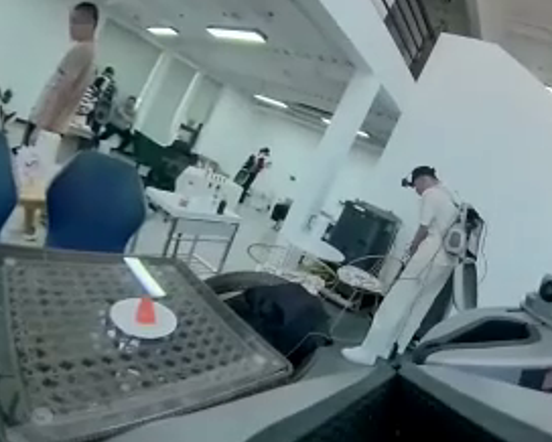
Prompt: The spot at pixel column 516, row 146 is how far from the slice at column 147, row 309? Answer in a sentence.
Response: I'd say 11.6 ft.

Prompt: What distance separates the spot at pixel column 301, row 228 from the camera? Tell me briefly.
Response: 10.7 ft or so.

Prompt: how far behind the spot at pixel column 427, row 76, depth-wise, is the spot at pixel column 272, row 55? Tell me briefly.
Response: About 4.0 ft.

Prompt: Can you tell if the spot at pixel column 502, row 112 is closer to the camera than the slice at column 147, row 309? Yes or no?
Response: No

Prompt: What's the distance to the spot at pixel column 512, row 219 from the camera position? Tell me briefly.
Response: 8.3 ft.

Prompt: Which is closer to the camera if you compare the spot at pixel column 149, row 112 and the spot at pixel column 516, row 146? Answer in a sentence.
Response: It's the spot at pixel column 516, row 146.

